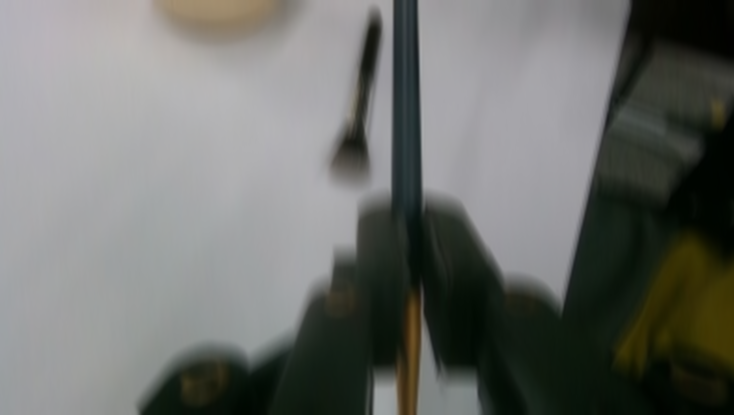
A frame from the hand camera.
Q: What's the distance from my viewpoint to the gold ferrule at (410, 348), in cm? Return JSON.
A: {"estimate_cm": 9.0}
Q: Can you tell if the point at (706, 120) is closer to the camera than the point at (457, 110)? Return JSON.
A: {"estimate": false}
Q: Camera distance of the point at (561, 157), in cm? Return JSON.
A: {"estimate_cm": 27.5}
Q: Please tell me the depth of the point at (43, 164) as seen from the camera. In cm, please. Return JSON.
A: {"estimate_cm": 23.9}
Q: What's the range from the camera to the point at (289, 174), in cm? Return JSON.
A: {"estimate_cm": 25.0}
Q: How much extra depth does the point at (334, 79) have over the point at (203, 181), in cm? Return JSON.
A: {"estimate_cm": 4.9}
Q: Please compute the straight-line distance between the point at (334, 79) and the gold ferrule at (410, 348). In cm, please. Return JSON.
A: {"estimate_cm": 24.0}
